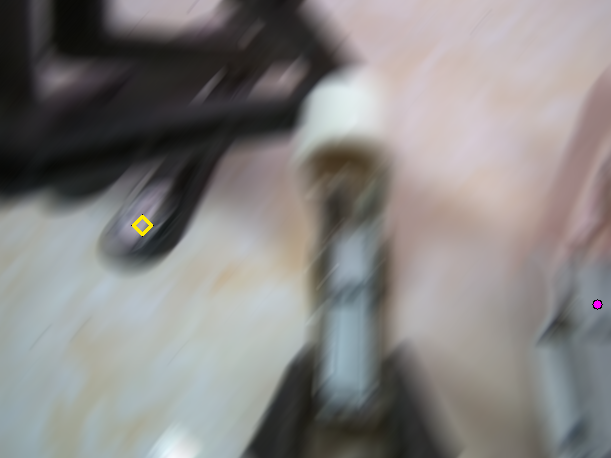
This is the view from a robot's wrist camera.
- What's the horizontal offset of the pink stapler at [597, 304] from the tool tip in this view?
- 77 mm right.
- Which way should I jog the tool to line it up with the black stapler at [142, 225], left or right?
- Left.
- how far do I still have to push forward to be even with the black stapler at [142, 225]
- 55 mm.
